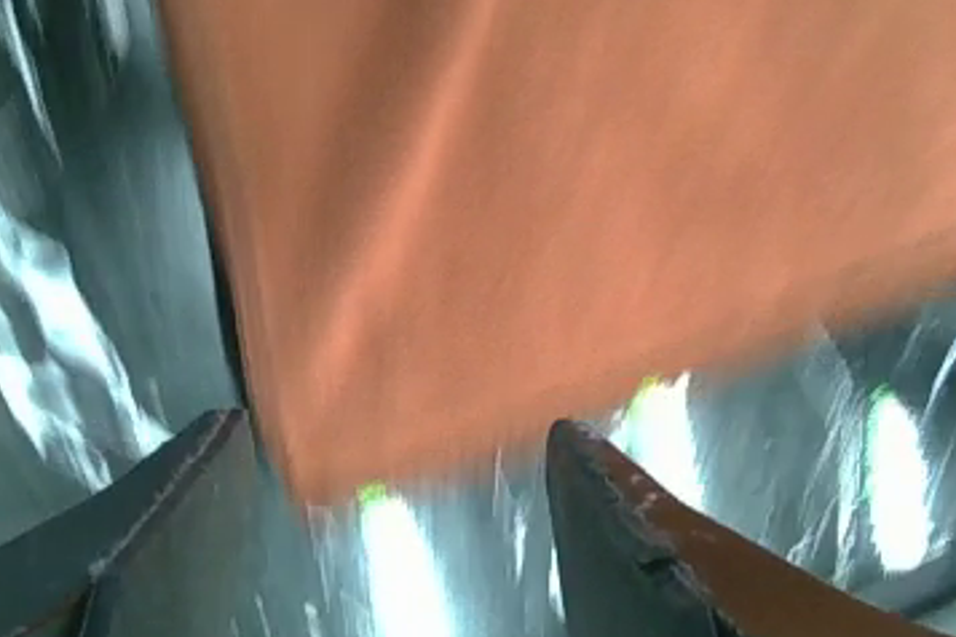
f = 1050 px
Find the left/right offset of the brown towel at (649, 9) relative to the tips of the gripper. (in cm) right by 5.6
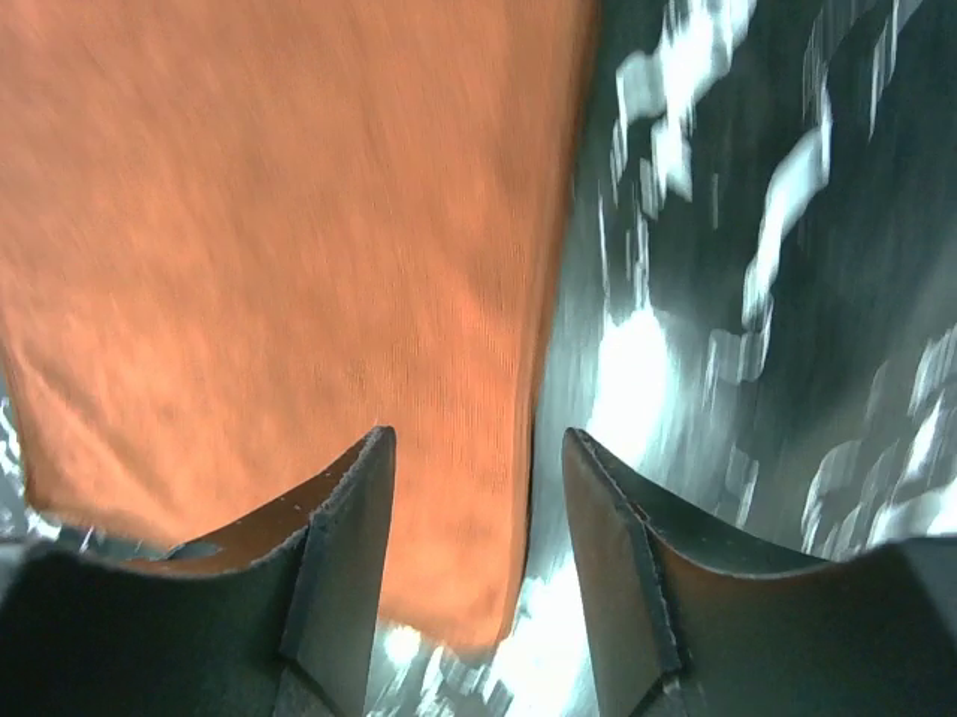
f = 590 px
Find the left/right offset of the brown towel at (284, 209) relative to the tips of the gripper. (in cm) left by 7.7
